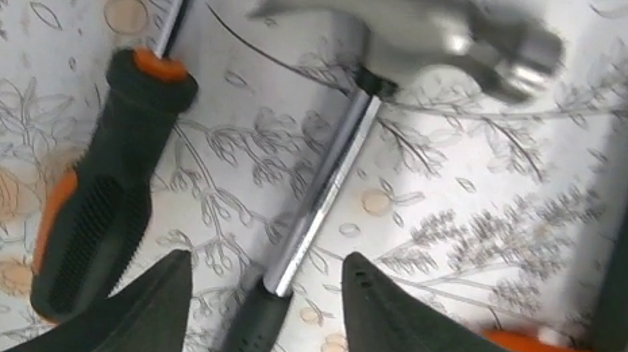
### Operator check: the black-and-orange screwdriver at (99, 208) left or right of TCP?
Left.

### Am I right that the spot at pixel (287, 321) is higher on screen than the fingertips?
Nope.

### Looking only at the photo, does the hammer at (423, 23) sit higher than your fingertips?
Yep.

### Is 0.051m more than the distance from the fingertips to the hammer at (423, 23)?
Nope.

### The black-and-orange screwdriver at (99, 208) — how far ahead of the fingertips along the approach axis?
Roughly 1.1cm.

